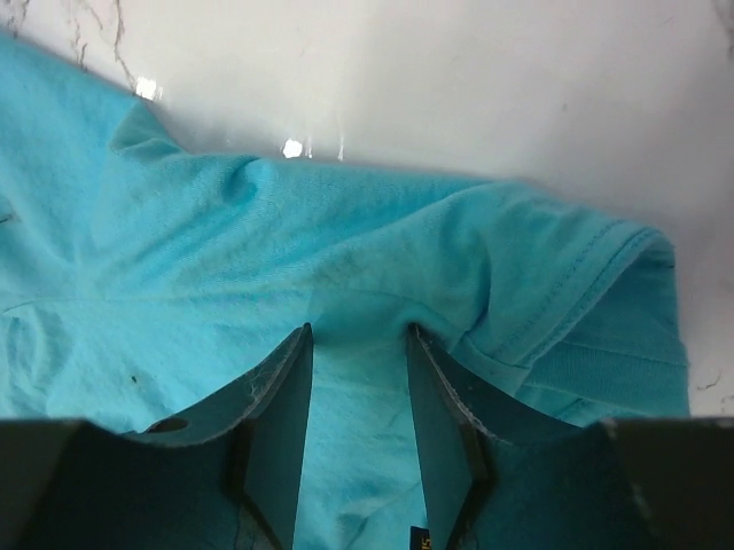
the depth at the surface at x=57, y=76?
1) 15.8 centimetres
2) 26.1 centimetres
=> 1) 15.8 centimetres
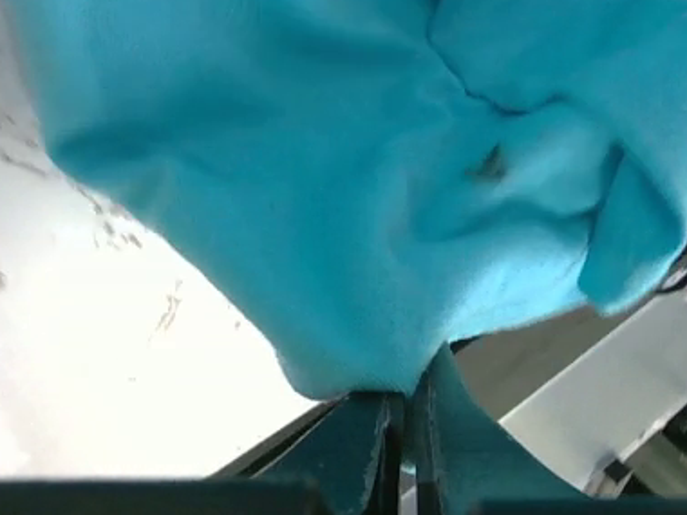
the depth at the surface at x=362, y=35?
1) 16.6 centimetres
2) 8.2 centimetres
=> 1) 16.6 centimetres
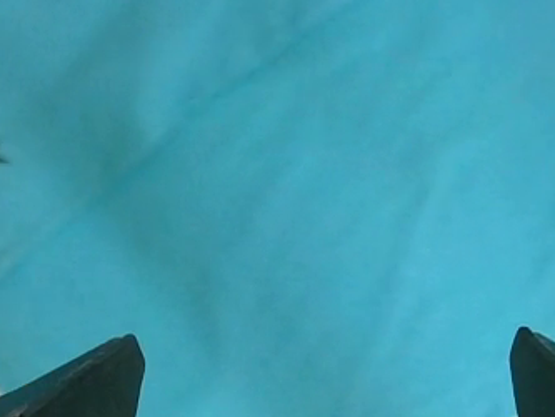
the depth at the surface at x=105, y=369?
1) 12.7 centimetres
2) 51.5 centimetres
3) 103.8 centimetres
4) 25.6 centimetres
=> 1) 12.7 centimetres
